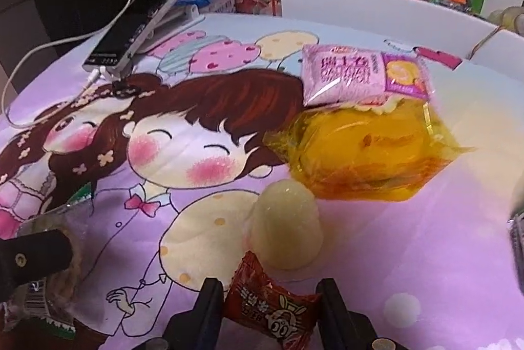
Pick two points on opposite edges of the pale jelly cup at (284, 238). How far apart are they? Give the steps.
Actual span ≈ 4.4 cm
Edge pixels: (273, 182), (291, 270)
Span in pixels = √((291 − 273)² + (270 − 182)²) = 90 px
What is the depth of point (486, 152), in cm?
19.0
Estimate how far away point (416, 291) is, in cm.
14.2
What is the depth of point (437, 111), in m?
0.216
